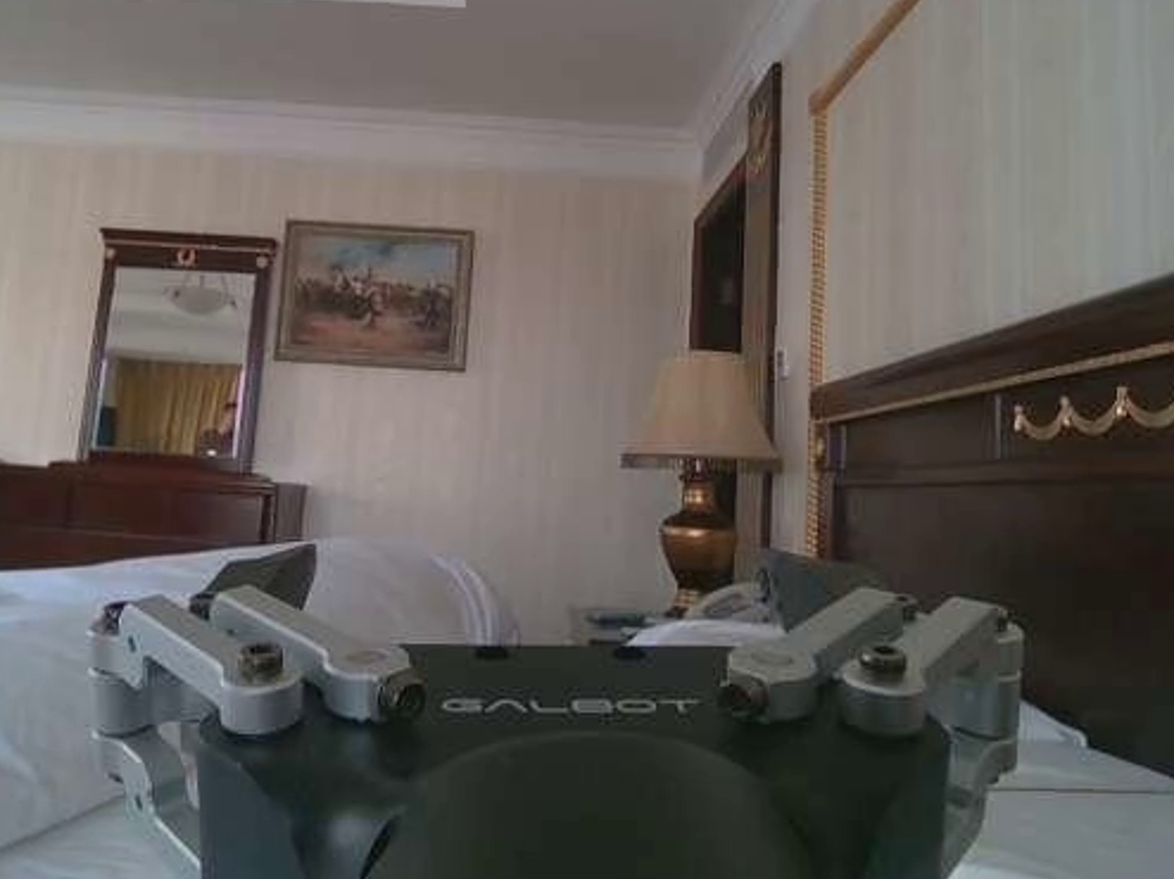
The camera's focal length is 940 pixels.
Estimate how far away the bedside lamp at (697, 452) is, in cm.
251.3
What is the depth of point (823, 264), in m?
2.316
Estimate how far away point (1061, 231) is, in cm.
131.6
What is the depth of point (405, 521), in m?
3.778
